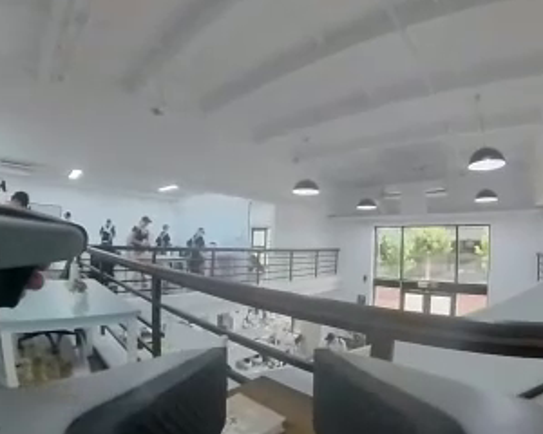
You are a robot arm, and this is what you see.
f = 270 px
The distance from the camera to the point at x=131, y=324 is 5.1 feet.
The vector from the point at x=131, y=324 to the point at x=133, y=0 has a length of 11.0 feet.
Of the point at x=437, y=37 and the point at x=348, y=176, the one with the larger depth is the point at x=348, y=176.
